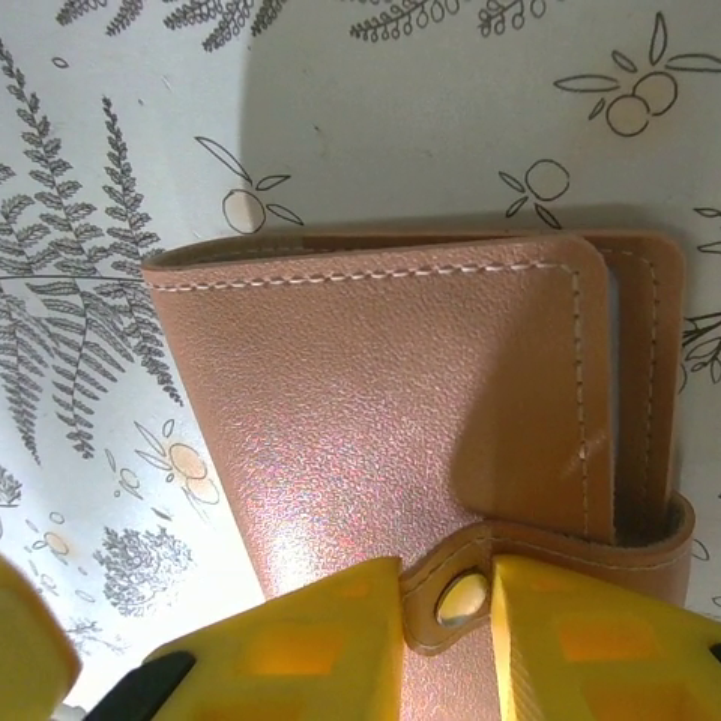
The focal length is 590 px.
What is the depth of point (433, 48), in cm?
7.7
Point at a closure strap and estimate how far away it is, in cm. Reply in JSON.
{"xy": [604, 561], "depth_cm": 8.2}
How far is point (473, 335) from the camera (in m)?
0.074
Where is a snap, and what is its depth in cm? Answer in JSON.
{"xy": [461, 600], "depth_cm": 8.8}
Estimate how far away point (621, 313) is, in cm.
7.6
